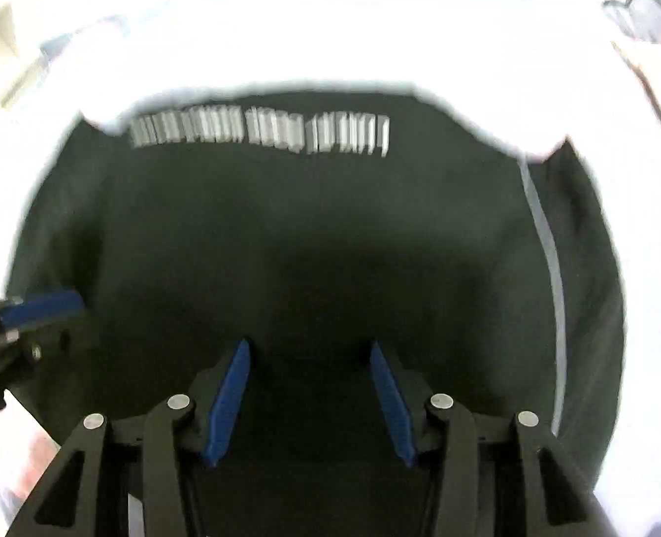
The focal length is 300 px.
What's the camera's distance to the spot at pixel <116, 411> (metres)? 0.123
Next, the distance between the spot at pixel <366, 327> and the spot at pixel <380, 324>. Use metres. 0.007
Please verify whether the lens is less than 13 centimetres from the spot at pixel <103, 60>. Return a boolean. False
